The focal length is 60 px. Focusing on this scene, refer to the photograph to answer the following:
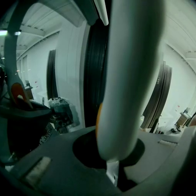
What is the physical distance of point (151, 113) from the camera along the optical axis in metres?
0.555

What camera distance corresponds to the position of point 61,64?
333 millimetres

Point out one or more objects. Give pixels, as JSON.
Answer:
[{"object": "white handle", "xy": [131, 76]}]

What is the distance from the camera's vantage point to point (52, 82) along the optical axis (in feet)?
2.116

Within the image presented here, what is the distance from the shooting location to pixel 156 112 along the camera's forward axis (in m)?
0.543

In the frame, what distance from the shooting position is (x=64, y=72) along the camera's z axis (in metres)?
0.350
